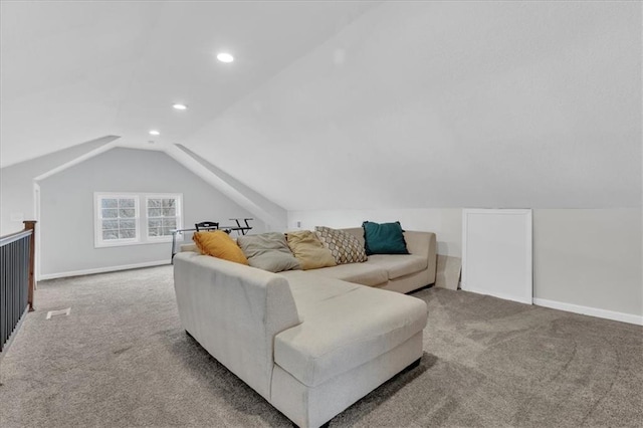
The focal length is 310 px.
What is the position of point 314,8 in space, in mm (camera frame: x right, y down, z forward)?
(-39, -1237, 1886)

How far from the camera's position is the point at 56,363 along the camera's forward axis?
2.21m

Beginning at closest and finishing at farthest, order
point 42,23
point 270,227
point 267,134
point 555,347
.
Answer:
point 42,23, point 555,347, point 267,134, point 270,227

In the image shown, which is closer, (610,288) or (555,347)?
(555,347)

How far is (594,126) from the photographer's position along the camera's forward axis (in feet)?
7.32

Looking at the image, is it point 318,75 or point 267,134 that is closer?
point 318,75

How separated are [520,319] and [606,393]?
1183mm

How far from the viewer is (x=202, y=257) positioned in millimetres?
2320

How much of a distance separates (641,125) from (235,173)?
543 cm

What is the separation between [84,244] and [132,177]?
1.46m

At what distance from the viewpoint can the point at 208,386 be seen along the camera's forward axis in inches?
74.1

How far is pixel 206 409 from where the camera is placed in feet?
5.46

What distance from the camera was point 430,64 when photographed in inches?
89.8

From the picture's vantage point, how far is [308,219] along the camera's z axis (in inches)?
260

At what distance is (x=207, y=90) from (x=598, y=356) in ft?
13.0

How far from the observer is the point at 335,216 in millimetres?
5934

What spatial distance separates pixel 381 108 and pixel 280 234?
157 cm

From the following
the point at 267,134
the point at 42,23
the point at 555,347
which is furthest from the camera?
the point at 267,134

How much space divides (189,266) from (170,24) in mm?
1649

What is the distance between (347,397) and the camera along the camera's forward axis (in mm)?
1561

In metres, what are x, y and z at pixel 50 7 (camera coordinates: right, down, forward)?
(-1.28, -0.97, 1.48)

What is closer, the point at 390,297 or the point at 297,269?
the point at 390,297

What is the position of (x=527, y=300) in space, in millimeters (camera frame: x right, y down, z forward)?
(2249, 946, 3410)
